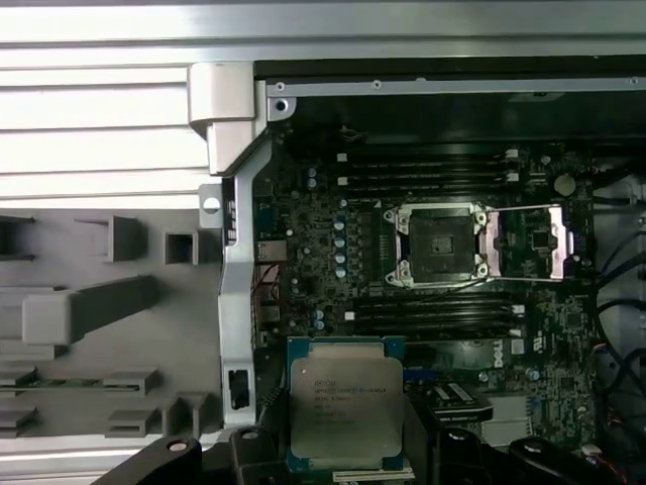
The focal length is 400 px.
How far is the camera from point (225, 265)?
21.7 centimetres

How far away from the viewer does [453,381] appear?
339 mm

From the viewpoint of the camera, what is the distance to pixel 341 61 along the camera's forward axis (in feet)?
0.668

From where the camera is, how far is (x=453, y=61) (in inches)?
8.09

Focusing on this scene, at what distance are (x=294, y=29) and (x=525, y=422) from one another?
0.417 m

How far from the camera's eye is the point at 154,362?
1.201 ft

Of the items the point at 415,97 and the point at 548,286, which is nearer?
the point at 415,97

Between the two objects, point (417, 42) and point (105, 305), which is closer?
point (105, 305)

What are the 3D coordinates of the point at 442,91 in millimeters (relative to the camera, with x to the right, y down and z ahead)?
(63, -81, 207)

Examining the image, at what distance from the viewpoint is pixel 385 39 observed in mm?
371

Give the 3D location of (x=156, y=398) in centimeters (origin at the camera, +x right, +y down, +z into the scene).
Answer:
(-15.2, 13.9, 36.6)

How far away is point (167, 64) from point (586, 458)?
531 millimetres

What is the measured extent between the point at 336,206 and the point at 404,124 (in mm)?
95

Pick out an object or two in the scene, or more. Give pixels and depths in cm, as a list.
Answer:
- almost square cpu [345,405]: 15.1 cm

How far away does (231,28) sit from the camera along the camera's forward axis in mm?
368

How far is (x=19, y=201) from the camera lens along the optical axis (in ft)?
1.202

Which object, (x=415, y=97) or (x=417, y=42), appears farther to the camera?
(x=417, y=42)

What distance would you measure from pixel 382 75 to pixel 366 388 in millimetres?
153
